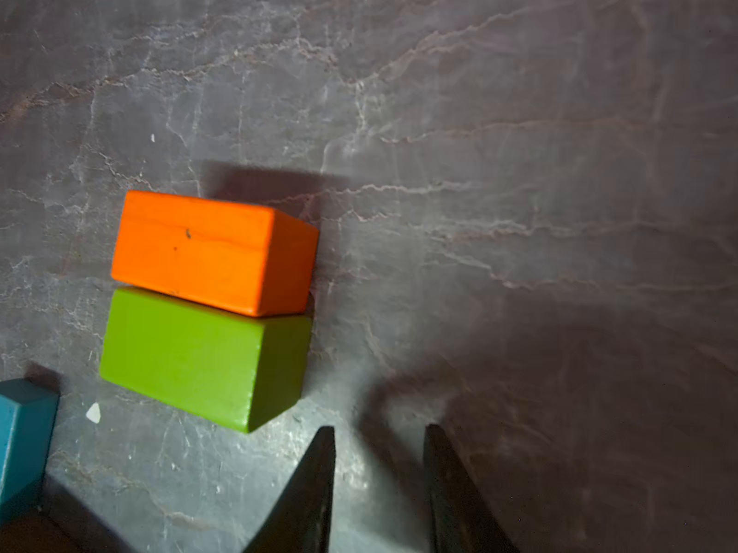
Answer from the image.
distance from camera to the green block at (197, 354) in cm? Answer in JSON.
Answer: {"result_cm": 9.5}
I'd like to know the distance between the orange block at (206, 248) and the green block at (197, 354). Give it in cm. Answer in JSON.
Answer: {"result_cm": 3.0}
Depth of the spot at pixel (700, 426) from the viewer in cm? Answer in JSON.
Answer: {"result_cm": 8.0}
Please determine how far apart the spot at pixel (306, 23) and the spot at pixel (161, 499) are. Give it in cm. Answer in JSON.
Answer: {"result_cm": 19.1}
Guess how far the orange block at (206, 248) is from the lens. Give it in cm. Answer in JSON.
Answer: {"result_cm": 9.5}
In this image, is the spot at pixel (306, 23) over 27 cm away from the camera? Answer in JSON.
Answer: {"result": false}
how far is it the spot at pixel (727, 312) to the spot at pixel (118, 456)
Give it in cm. Answer in JSON.
Answer: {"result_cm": 22.2}
